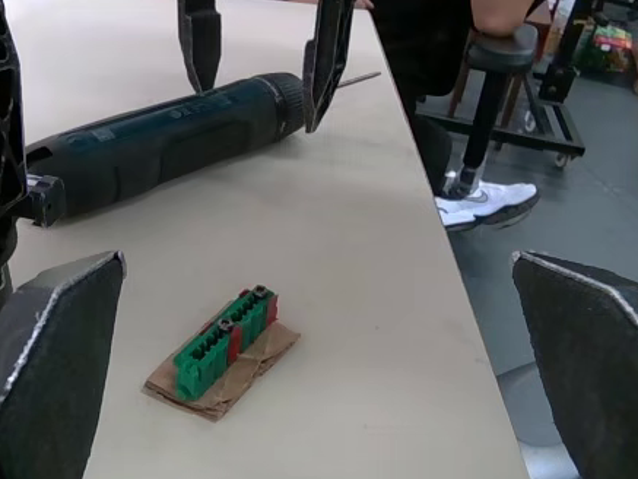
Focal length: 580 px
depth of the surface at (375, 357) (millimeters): 202
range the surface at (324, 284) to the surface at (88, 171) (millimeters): 112
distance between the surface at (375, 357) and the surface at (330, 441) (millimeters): 40
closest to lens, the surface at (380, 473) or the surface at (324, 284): surface at (380, 473)
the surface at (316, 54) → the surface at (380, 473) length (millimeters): 197
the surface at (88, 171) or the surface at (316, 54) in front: surface at (88, 171)
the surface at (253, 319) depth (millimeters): 194
